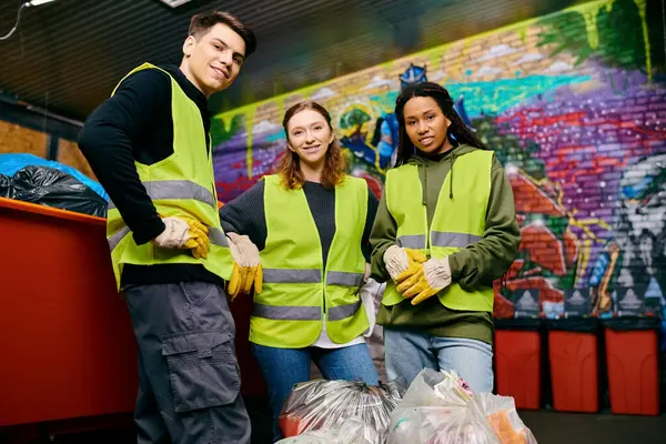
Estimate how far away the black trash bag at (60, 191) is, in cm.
217.0
